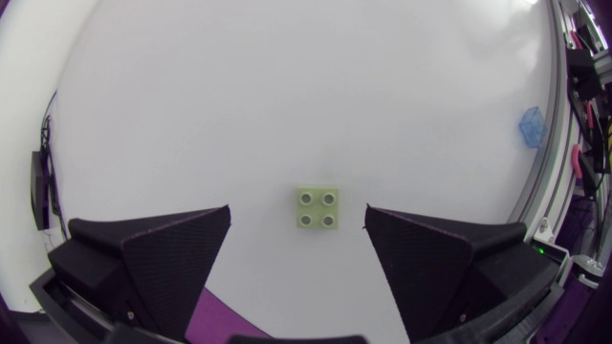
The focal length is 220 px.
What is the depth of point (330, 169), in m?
0.17
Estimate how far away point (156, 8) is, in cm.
21.4
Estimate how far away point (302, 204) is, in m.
0.15
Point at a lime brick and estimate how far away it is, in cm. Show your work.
Location: (317, 207)
Endpoints: (297, 206), (338, 207)
Span in the image = √((338 − 297)² + (207 − 206)²) = 41 px
Real span ≈ 3.0 cm
Distance = focal length × real span ÷ span in the image = 220 × 3.0 ÷ 41 = 16.1 cm
